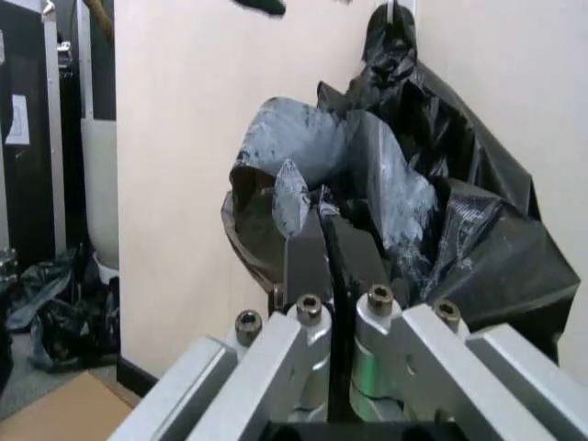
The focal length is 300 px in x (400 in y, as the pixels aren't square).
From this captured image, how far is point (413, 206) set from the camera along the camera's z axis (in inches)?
6.87

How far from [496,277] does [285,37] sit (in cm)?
42.6

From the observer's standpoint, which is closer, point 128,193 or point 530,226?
point 530,226

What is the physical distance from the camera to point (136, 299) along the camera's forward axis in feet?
2.39

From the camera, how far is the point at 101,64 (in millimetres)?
1144

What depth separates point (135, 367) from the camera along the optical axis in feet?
2.48

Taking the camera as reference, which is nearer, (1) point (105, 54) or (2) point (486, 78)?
(2) point (486, 78)

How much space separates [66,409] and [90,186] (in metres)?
0.64

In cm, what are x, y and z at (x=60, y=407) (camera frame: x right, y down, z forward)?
(-47.2, 28.5, 60.5)

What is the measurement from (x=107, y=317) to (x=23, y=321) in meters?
0.24

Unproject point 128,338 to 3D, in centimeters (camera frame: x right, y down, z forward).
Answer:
(-41.7, 22.4, 75.9)

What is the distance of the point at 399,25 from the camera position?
0.36 metres

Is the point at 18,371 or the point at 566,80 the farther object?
the point at 18,371

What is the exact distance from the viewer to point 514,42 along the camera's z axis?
34.9cm

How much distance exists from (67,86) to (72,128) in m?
0.14

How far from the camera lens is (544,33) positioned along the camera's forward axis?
0.34 m

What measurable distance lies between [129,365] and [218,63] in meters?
0.61

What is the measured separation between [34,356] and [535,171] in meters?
1.12

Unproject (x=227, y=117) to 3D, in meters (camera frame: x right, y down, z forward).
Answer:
(-0.117, -0.144, 0.548)

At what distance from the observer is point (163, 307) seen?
0.69 metres

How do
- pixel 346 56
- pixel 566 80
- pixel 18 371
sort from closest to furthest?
pixel 566 80
pixel 346 56
pixel 18 371

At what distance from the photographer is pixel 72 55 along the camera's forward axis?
1164 millimetres

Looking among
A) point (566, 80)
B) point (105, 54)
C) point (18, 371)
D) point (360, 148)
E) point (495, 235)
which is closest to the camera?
point (495, 235)
